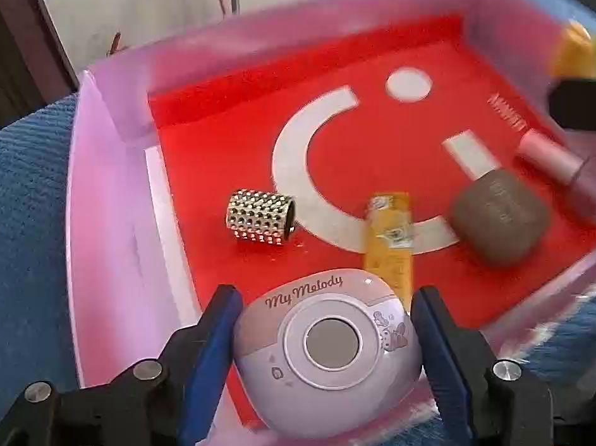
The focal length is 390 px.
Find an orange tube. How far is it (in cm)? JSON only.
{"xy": [389, 238], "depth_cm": 18.7}
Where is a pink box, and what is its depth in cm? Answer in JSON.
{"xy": [101, 197], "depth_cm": 17.5}
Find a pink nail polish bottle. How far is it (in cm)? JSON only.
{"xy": [572, 175], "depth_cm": 20.4}
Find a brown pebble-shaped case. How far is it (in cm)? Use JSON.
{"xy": [499, 216], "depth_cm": 18.6}
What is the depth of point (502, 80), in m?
0.274
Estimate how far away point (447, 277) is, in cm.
18.6
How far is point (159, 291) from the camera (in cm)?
18.5
